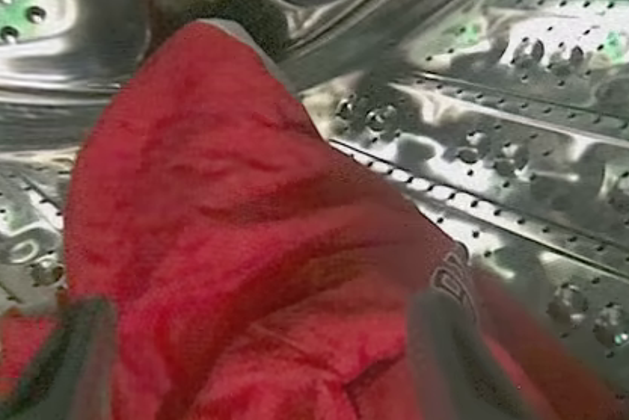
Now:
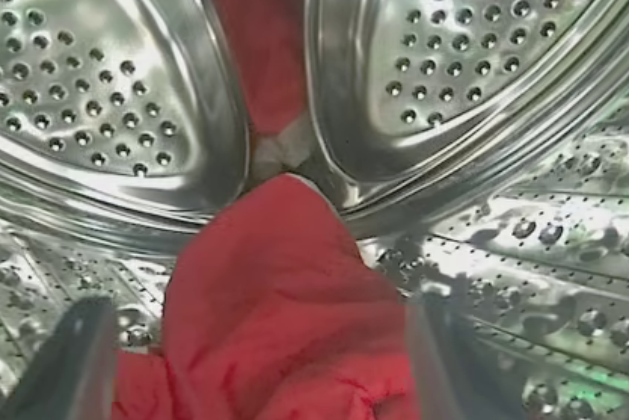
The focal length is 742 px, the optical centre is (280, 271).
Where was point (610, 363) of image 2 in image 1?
out of view
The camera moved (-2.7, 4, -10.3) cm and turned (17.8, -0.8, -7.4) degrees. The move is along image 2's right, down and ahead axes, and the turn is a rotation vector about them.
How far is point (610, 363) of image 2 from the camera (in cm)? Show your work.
Match in image 1: out of view, so can't triangulate
Depth by eye: about 30.8 cm
